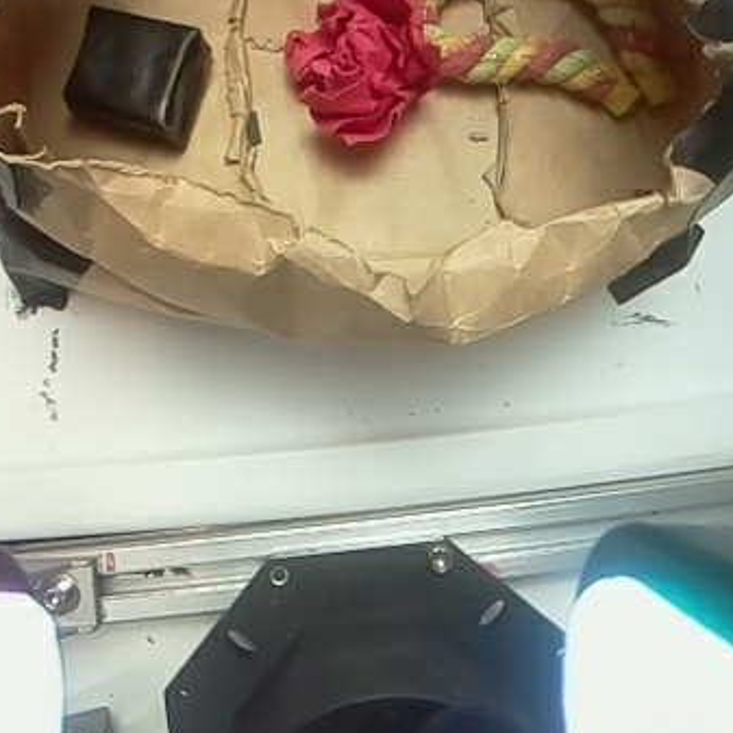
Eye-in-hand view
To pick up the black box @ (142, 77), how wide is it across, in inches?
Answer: about 2.0 inches
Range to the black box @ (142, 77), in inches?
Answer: about 10.5 inches
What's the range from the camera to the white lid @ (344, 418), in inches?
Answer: about 11.1 inches
